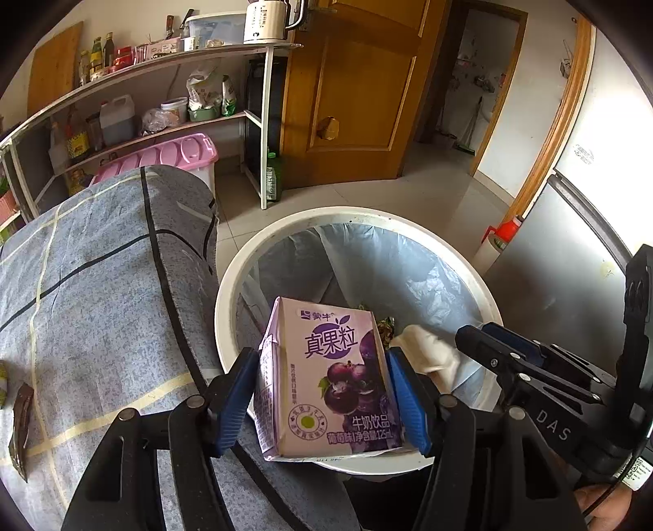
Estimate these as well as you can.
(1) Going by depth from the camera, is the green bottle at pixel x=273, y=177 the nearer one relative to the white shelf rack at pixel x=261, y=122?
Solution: no
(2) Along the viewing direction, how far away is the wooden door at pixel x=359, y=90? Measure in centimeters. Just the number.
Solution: 91.0
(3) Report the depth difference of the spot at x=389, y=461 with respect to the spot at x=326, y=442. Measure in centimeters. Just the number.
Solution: 3.4
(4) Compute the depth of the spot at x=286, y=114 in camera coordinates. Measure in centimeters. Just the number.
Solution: 89.7
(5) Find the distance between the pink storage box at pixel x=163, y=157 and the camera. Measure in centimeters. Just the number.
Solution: 71.4
